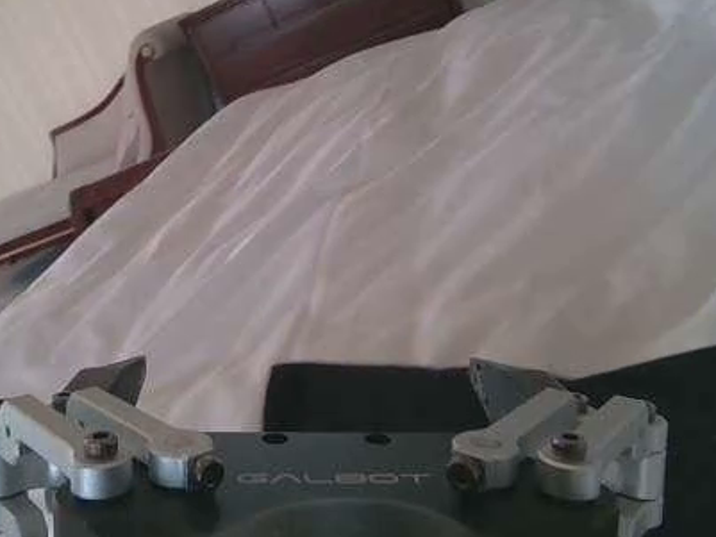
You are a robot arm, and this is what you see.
How far away from the viewer does the spot at (274,13) sit? In m, please.
2.94 m
How far away does the spot at (70,16) sit from the point where this was shot? In m, please.
3.48 m
What's the camera's distance to the spot at (147,13)? In m, please.
3.44 m
between the spot at (520,8) and the spot at (65,36) which is further from camera
the spot at (65,36)
Need depth of the spot at (211,77) from the camera. In m, please.
3.10 m
What's the range from the camera to the spot at (681,223)? In m, please.
0.46 m
Give the 3D distance separating the spot at (65,36) and the spot at (147,13). In m, please.
0.50 m
Can you measure the spot at (211,77) to the spot at (520,8)? In m, please.
2.12 m
